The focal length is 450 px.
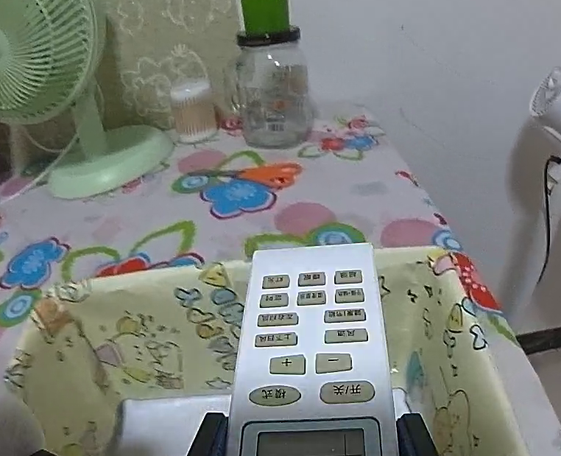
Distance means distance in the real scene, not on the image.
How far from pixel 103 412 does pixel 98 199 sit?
1.081 feet

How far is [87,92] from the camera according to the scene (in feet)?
1.619

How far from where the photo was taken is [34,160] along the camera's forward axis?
64.7 cm

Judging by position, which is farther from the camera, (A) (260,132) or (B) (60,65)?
(A) (260,132)

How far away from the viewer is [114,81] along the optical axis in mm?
608

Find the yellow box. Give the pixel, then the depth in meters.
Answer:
[471,367], 0.147 meters

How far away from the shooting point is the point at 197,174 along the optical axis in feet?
1.663

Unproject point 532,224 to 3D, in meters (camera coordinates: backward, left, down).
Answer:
(-0.802, -0.494, -0.024)

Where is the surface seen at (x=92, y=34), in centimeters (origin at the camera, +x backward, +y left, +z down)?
(-38.8, 18.2, -19.4)

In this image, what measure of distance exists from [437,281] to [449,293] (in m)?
0.012

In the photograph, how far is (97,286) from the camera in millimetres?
203

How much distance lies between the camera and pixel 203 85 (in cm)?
56.5

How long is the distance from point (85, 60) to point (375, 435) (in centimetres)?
43.6

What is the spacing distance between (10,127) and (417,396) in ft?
2.264

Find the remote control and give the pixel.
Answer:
[308, 433]

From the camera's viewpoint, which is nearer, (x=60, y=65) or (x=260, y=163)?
(x=60, y=65)

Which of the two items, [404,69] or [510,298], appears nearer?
[404,69]

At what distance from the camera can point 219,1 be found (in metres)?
0.565

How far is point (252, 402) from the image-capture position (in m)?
0.112
